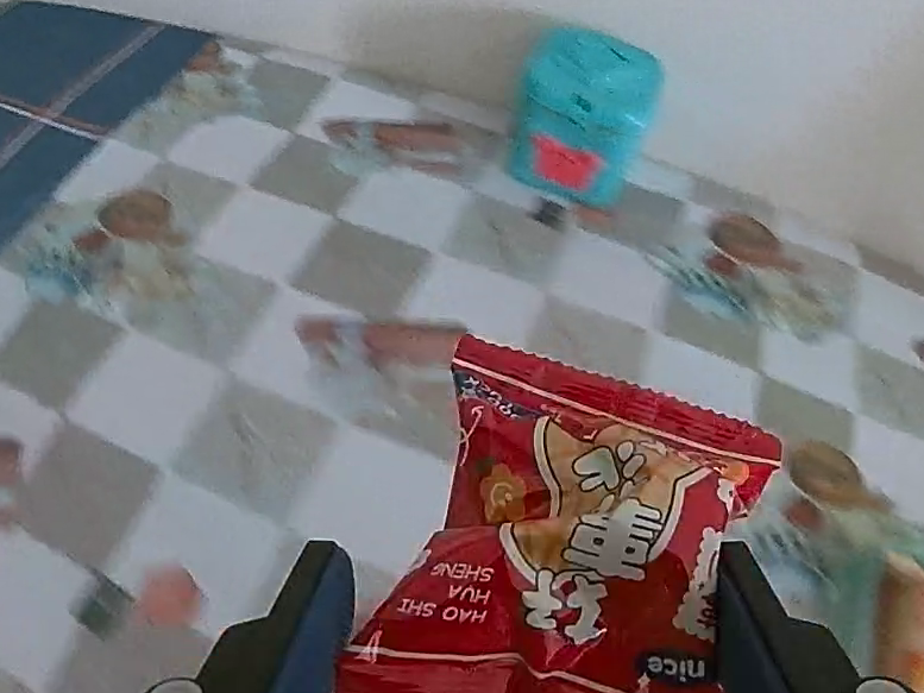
What's the grasp width for the teal box @ (586, 123)? Use inches. Answer in a sentence.
Answer: In reality, the teal box @ (586, 123) is 3.1 inches wide.
Which object lies further away from the lens, the red snack packet @ (584, 577) or the checkered tabletop @ (239, 313)? Answer in a sentence.
Answer: Checking the red snack packet @ (584, 577) against the checkered tabletop @ (239, 313), the farther from the camera turns out to be the checkered tabletop.
